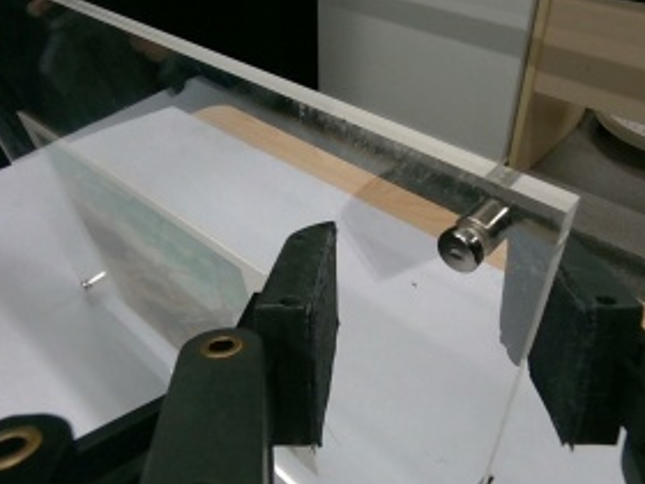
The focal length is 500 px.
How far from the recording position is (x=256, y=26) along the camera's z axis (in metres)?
1.274

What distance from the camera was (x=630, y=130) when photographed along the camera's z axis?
1.562 metres

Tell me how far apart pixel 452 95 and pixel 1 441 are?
1.564 meters

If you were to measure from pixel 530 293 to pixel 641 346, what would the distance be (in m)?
0.017

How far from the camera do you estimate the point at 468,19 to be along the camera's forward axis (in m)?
1.326

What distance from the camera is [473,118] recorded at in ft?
4.861

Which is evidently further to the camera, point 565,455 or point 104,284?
point 104,284

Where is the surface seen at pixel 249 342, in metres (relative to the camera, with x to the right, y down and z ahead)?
(-0.010, 0.014, 0.070)

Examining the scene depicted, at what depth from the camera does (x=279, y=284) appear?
0.081 m

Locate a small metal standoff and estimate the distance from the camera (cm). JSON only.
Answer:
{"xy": [475, 236], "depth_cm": 7.4}

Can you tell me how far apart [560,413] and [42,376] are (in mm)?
353

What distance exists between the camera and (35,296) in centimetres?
40.7

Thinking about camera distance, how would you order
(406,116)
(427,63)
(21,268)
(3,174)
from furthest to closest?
(406,116)
(427,63)
(3,174)
(21,268)

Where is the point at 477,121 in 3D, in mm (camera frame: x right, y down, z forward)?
(475, -369, 1473)

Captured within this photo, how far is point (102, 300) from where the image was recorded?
39.9cm

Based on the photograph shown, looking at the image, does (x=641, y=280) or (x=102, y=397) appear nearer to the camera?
(x=102, y=397)

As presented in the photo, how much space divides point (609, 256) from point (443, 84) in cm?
69.5

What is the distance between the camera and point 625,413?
0.069 m
